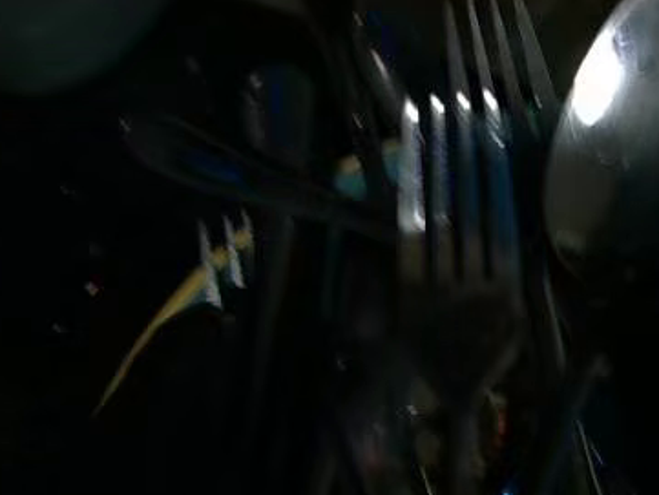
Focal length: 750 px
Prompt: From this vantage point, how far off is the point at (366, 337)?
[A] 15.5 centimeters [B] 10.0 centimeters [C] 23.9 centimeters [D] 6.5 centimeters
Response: B

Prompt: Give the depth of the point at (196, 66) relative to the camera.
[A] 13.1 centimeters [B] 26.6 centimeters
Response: B

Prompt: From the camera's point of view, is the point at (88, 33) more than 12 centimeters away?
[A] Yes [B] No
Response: A

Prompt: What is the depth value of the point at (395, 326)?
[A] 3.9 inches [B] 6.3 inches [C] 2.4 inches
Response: A

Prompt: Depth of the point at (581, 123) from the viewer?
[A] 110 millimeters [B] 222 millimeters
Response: A

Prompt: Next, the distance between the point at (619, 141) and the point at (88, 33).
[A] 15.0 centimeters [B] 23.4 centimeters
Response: B

